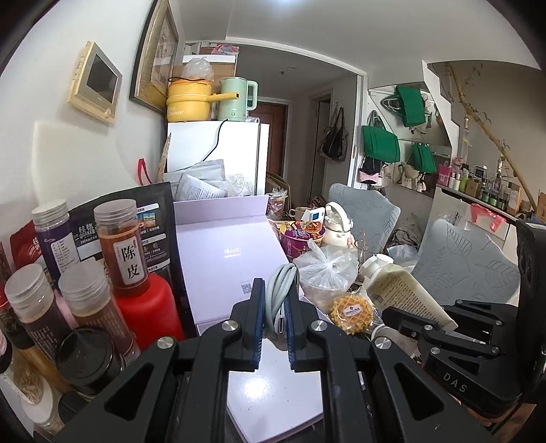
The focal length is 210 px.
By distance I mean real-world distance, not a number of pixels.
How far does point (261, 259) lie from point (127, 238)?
0.915 ft

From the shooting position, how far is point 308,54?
4.369 feet

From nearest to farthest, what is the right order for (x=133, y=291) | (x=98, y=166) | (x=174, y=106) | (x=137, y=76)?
(x=133, y=291) → (x=98, y=166) → (x=137, y=76) → (x=174, y=106)

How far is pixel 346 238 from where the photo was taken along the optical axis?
591 mm

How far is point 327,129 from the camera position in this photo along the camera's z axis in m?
2.259

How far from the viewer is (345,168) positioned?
1986 mm

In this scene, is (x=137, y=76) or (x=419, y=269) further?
(x=419, y=269)

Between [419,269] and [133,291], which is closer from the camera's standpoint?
[133,291]

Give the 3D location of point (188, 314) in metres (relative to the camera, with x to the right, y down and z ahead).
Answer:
(-0.174, 0.176, 0.390)

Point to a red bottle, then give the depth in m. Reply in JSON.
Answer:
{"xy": [149, 306], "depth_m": 0.222}

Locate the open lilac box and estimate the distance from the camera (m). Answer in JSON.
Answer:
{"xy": [218, 245], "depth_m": 0.424}

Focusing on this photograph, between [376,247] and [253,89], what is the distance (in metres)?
0.963

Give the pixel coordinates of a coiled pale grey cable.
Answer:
(279,292)

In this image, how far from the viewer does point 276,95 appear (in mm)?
3154

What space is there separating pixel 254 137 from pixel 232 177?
1.151 ft

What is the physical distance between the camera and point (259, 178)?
1.061 m

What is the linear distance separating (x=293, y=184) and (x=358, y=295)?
3.421 m

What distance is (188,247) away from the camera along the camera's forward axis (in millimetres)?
399

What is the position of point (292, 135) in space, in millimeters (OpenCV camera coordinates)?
(377, -1722, 3496)

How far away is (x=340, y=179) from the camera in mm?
2123
